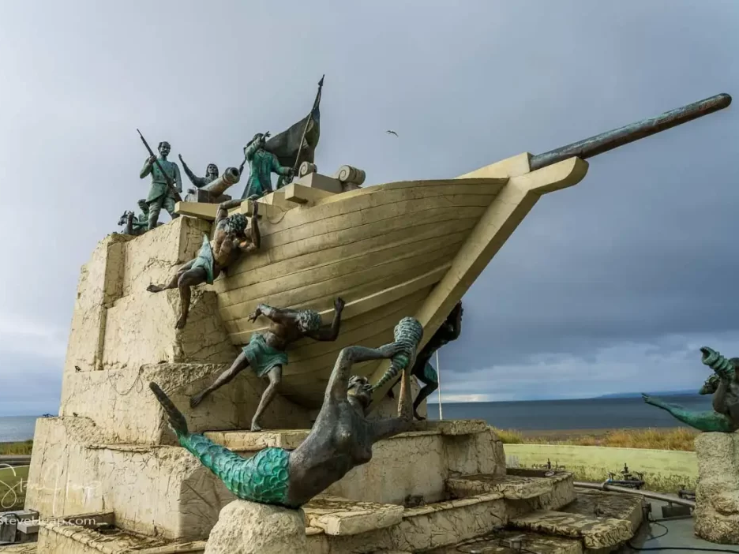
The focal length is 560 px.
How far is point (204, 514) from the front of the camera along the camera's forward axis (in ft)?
14.8

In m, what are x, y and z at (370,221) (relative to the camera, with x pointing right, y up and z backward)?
(0.01, 0.54, -5.44)

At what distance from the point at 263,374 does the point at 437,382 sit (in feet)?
8.90

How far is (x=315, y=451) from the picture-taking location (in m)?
2.38

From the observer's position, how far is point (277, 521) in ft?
7.64

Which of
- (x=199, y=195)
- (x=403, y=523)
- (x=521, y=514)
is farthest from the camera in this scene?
(x=199, y=195)

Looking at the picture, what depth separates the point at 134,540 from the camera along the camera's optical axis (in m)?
4.35

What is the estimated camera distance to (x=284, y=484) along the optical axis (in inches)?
91.7

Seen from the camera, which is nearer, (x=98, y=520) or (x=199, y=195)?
(x=98, y=520)

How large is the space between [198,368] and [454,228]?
301 centimetres

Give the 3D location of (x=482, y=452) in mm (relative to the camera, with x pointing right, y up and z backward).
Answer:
(1275, -1991, -6353)

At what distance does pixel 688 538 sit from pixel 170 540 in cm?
524

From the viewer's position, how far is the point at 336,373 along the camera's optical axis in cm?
255

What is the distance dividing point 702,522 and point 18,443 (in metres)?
14.1

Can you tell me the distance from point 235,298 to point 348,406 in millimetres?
3796

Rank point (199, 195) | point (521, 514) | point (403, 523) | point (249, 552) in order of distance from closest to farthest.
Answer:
point (249, 552) → point (403, 523) → point (521, 514) → point (199, 195)

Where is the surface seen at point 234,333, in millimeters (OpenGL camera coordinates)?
(-1505, -630, -6219)

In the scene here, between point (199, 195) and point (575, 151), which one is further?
point (199, 195)

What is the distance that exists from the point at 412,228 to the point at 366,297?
825 mm

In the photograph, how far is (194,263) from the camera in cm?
598

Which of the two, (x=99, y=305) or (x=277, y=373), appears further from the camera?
(x=99, y=305)

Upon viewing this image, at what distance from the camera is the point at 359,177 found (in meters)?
6.42

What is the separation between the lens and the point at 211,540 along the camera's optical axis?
239cm
